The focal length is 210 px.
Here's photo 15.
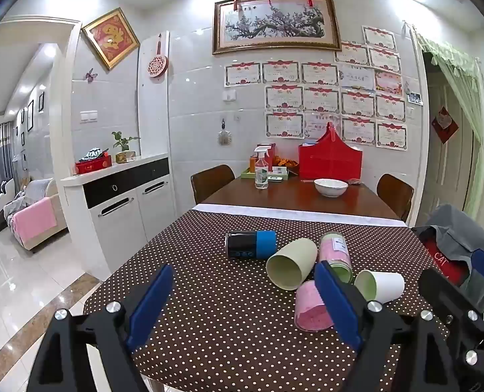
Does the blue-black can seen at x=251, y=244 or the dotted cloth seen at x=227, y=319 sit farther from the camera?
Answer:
The blue-black can sits farther back.
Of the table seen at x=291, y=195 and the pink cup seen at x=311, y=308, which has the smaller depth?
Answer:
The pink cup is closer to the camera.
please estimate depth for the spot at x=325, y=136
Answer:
Somewhere near 1180 mm.
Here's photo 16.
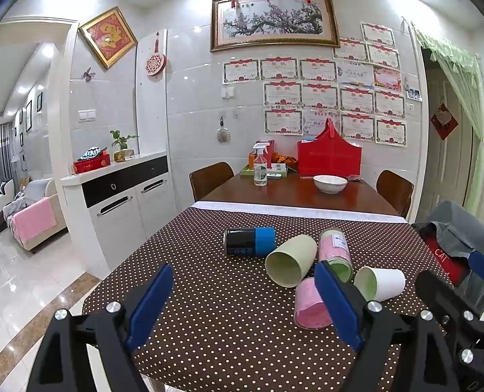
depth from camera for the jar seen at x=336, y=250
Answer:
353 mm or so.
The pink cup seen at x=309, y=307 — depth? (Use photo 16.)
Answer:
It's about 253 mm away.
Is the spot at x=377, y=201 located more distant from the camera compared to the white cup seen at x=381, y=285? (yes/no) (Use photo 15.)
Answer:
yes
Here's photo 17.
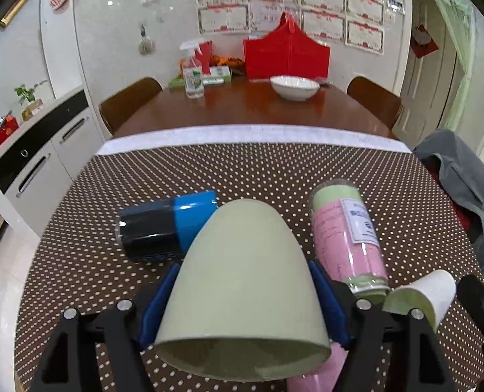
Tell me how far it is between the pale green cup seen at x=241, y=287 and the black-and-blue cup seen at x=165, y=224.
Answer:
I'd say 139 mm.
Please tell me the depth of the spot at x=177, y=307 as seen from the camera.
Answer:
70 mm.
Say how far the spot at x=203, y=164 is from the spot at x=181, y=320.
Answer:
Roughly 313 mm.
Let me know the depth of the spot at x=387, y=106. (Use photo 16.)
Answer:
Roughly 1116 mm.
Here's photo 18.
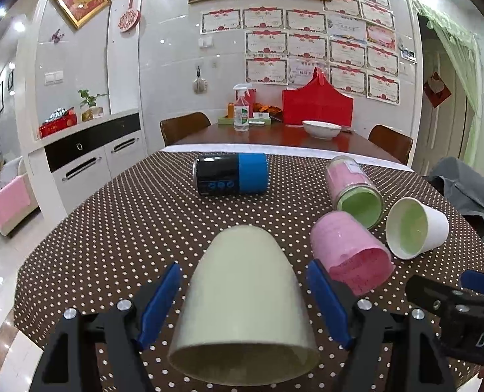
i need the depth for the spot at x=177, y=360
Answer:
The depth is 77 mm.
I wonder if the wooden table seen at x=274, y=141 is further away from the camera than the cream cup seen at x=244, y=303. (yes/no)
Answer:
yes
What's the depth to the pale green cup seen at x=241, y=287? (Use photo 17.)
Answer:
Its depth is about 72 mm.
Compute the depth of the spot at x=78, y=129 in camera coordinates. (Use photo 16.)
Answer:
1075 mm.
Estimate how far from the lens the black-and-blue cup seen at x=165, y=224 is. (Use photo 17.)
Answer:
Maybe 188 mm.
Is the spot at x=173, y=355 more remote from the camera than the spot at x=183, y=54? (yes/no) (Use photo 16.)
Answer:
no
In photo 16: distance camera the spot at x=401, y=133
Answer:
1140 mm or so.
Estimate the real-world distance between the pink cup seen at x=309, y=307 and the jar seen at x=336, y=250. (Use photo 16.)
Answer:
142 mm
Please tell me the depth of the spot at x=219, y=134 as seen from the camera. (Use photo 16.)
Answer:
1551 mm.
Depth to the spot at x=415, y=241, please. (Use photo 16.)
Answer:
Close to 445 mm.
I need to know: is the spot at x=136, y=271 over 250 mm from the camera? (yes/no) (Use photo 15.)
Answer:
yes
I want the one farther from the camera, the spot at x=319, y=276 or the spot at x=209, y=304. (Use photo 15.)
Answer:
The spot at x=209, y=304, it's more distant.
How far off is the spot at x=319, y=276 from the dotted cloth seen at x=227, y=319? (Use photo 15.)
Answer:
approx 261 mm
